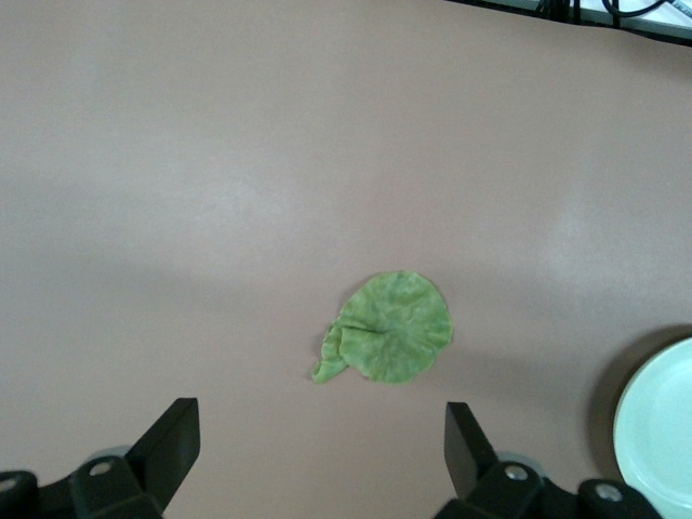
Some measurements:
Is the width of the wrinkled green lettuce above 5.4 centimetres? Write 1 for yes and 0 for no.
1
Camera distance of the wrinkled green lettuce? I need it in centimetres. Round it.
41
